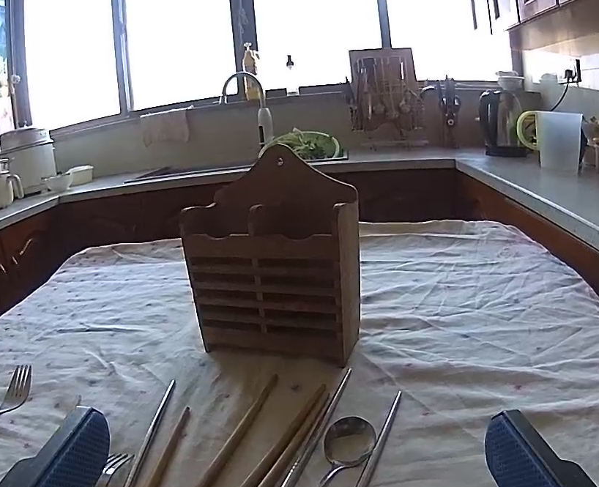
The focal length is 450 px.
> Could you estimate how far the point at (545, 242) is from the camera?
722 mm.
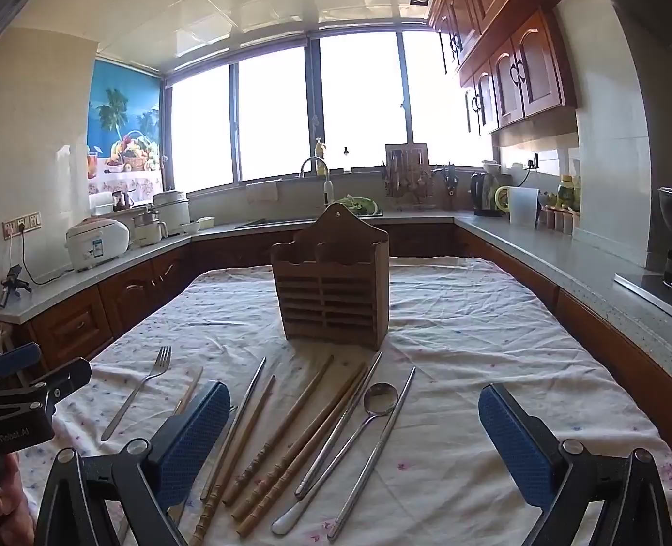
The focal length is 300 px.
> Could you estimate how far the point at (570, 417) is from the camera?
197 mm.
